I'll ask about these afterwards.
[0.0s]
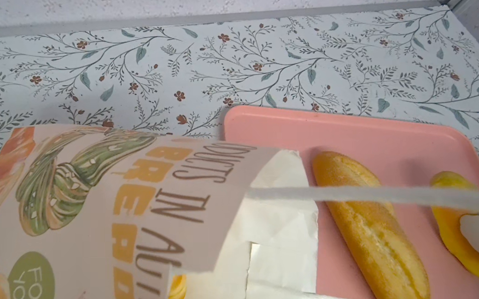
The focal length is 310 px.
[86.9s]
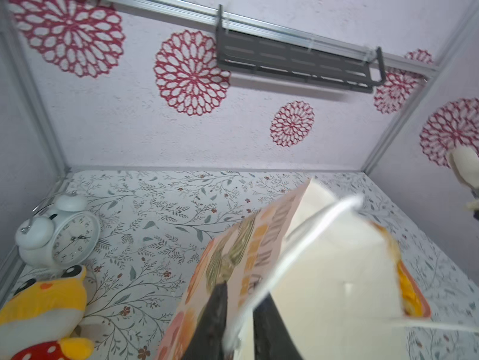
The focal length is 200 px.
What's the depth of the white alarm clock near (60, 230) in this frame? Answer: about 348 millimetres
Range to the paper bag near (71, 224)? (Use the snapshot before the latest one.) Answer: about 119 millimetres
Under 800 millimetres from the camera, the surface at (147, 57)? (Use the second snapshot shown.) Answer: yes
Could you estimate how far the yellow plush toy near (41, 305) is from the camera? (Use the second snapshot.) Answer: about 291 millimetres
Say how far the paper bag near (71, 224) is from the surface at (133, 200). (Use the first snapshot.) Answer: about 33 millimetres
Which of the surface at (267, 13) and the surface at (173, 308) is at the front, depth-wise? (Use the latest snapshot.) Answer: the surface at (173, 308)
